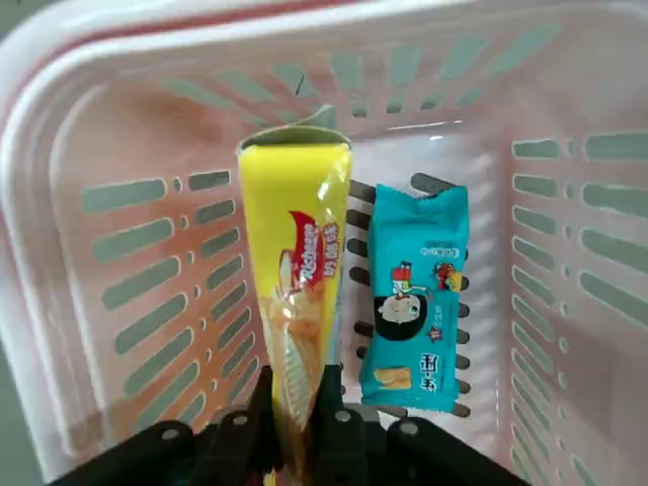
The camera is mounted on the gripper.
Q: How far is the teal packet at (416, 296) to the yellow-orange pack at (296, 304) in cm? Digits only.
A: 10.8
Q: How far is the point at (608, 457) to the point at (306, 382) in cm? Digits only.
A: 11.9
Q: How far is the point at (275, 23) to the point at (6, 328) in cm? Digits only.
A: 10.6
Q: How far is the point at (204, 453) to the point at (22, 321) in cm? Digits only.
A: 6.3
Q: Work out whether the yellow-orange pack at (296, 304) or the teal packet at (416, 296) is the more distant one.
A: teal packet
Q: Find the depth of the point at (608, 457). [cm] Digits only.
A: 14.5
